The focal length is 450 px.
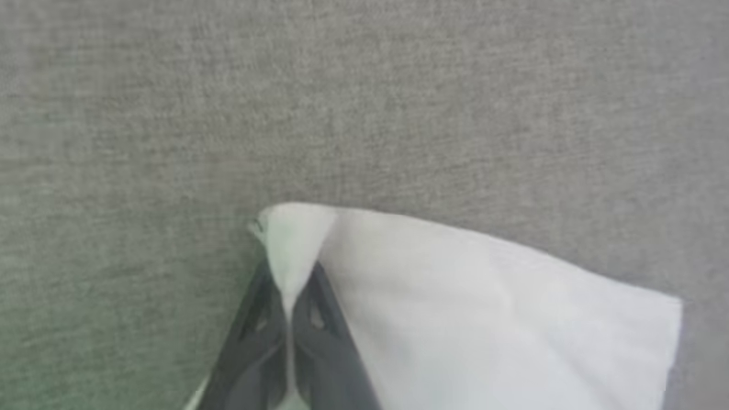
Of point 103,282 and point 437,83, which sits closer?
point 103,282

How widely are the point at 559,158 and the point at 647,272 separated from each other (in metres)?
0.05

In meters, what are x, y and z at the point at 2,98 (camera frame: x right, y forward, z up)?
(-0.071, 0.082, 0.021)

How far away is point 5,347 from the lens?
79 mm

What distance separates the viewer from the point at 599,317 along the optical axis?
13.0 cm

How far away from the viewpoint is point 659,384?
14.0 centimetres

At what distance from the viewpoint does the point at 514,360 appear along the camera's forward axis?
0.12 metres

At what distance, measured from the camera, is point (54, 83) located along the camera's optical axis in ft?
0.28

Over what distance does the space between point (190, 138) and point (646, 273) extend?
0.13m

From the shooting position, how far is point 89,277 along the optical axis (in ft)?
0.28

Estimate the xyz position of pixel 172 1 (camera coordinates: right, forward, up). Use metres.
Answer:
(-0.041, 0.095, 0.044)

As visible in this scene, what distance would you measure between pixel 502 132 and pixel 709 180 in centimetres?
7.8

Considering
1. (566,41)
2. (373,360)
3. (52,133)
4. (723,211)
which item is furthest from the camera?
(723,211)

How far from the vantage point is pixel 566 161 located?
130 millimetres

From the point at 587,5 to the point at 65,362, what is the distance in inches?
6.28

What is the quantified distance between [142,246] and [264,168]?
3.1 centimetres

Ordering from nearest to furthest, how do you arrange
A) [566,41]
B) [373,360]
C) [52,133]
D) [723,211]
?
[52,133] → [373,360] → [566,41] → [723,211]

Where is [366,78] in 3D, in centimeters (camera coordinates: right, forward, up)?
(0.0, 11.0, 3.0)

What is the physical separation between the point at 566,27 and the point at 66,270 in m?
0.14

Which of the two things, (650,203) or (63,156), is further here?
(650,203)

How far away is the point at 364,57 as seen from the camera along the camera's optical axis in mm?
110

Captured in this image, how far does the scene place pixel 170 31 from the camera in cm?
9.4

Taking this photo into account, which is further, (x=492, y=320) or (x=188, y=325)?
(x=492, y=320)
